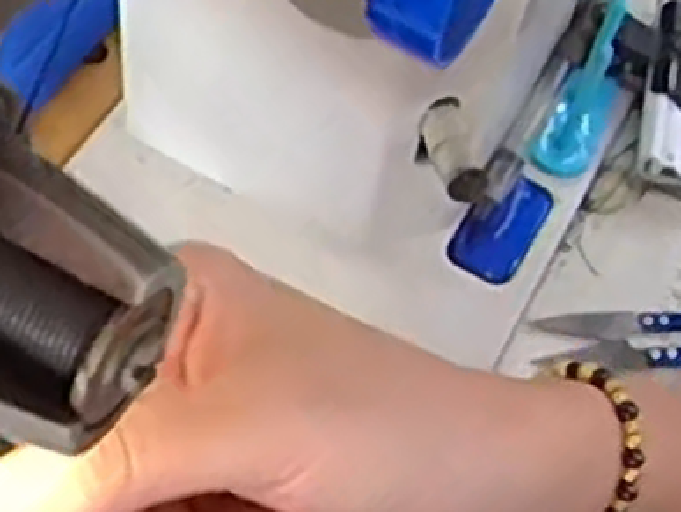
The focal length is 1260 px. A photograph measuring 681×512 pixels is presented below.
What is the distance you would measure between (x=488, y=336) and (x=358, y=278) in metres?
0.06

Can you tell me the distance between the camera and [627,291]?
0.49 m

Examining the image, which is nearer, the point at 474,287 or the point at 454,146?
the point at 454,146

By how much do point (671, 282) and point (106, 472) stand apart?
33.2 centimetres

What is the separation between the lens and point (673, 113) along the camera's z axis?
51.6 cm

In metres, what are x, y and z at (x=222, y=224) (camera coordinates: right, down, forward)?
(-0.045, -0.012, 0.491)

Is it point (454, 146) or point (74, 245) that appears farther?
point (454, 146)

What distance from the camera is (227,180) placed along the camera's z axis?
0.49 m

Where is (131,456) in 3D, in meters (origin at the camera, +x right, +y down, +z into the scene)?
(-0.035, 0.033, 0.213)

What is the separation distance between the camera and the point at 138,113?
0.49 meters

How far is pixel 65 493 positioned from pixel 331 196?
0.27m

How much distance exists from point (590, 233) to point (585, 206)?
18 mm

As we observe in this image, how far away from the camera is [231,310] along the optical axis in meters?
0.24

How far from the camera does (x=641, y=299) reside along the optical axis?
19.26 inches

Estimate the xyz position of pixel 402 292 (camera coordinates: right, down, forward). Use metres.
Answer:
(0.023, 0.014, 0.472)

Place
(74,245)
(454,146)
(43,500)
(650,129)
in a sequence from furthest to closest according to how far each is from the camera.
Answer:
1. (650,129)
2. (454,146)
3. (43,500)
4. (74,245)

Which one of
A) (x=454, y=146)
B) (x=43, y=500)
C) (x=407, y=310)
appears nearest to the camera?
(x=43, y=500)

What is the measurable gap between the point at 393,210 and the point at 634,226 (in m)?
0.11

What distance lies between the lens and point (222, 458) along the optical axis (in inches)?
8.63

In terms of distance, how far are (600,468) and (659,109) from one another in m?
0.27

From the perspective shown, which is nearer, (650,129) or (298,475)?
(298,475)

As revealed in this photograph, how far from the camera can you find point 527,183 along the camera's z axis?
51.9cm

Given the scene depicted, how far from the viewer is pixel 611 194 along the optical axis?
52.7 cm
